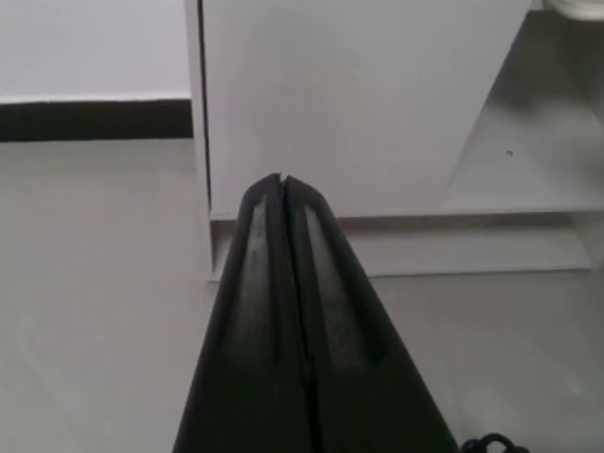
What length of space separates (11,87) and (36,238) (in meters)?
0.235

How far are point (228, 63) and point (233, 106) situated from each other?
0.154 feet

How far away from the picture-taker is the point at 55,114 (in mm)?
807

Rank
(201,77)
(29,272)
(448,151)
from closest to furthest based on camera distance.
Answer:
(201,77) < (448,151) < (29,272)

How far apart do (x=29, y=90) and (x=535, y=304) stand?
2.614 feet

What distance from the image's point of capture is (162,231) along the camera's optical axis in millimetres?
780

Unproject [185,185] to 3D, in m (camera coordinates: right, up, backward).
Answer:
(-0.177, 0.061, -0.811)

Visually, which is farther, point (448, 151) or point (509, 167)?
point (509, 167)

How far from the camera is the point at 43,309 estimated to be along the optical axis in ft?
2.268

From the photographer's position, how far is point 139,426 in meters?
0.628

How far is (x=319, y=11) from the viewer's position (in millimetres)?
445

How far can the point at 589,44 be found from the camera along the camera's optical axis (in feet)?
2.589

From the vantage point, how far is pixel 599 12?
521 mm

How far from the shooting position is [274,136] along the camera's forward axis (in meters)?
0.543

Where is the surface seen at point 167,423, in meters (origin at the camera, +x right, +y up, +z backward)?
(-0.161, -0.232, -0.636)

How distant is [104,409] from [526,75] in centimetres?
72.6

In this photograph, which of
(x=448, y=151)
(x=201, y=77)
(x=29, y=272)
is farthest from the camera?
(x=29, y=272)

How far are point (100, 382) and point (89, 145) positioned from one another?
38.8 centimetres

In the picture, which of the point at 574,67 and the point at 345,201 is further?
the point at 574,67

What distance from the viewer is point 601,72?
77.1 cm

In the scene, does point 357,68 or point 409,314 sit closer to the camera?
point 357,68

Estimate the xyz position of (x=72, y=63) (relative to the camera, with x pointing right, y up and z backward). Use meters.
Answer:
(-0.336, 0.238, -0.764)

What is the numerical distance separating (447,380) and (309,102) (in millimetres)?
413
